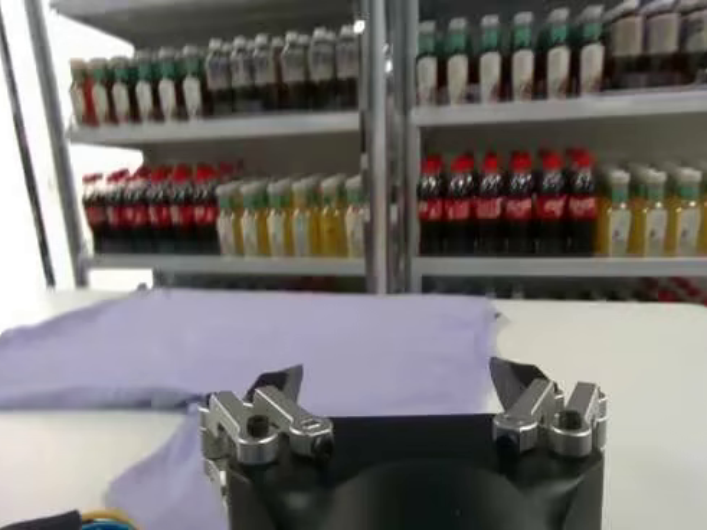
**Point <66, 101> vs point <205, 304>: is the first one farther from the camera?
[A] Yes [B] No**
[A]

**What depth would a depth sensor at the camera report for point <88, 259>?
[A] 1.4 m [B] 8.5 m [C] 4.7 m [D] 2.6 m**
[A]

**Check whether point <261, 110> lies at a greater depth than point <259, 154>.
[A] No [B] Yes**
[A]

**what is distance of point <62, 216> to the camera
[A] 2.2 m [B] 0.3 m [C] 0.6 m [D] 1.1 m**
[A]

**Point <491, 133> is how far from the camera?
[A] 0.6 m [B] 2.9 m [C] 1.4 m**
[C]

